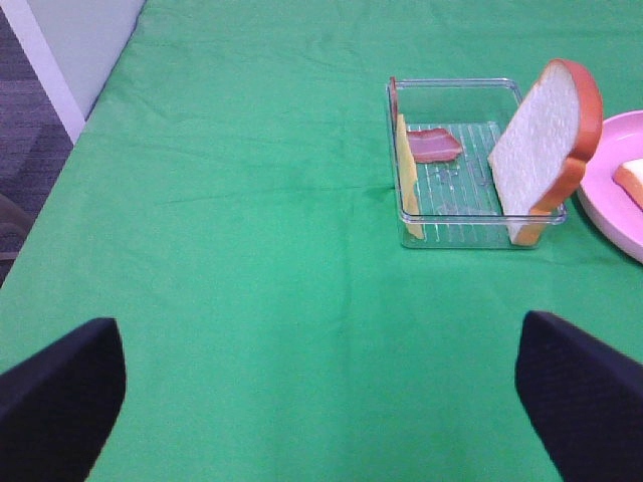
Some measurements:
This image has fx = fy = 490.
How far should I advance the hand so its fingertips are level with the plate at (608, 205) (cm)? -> ~32.6 cm
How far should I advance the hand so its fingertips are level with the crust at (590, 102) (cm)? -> ~26.0 cm
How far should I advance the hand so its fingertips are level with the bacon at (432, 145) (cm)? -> ~40.8 cm
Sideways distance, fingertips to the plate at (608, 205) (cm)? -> right: 26.8 cm
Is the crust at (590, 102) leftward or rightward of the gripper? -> right
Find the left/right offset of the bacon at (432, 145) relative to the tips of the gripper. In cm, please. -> right: 12.3 cm
